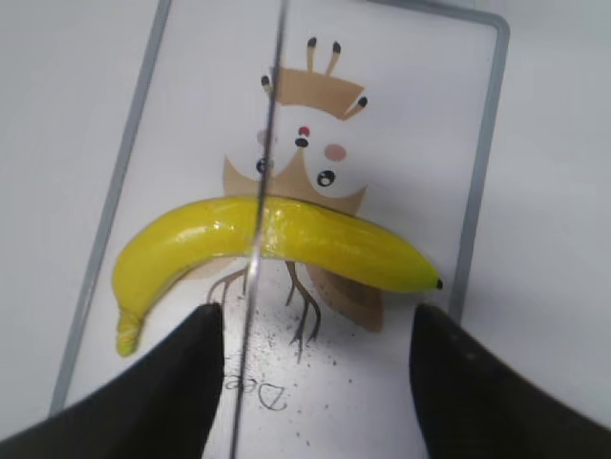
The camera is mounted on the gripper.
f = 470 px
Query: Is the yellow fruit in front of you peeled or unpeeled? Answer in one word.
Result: Unpeeled
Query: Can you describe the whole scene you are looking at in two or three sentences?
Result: A yellow banana rests on a white, grey-edged board or tray decorated with a cartoon animal wearing a crown, on a pale surface. Two dark, blurry gripper fingers reach in from the bottom of the view. A thin, blurry grey strip runs from top to bottom in front of everything.
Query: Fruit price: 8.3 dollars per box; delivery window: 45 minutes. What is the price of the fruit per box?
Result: The fruit costs 8.3 dollars per box.
Query: Depth of the point at pixel column 250, row 288 from the viewer? No need to be exact.
Result: 28 centimeters
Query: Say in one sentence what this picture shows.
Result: A yellow banana lies across a white board or tray with a cartoon animal printed on it, seen from above.
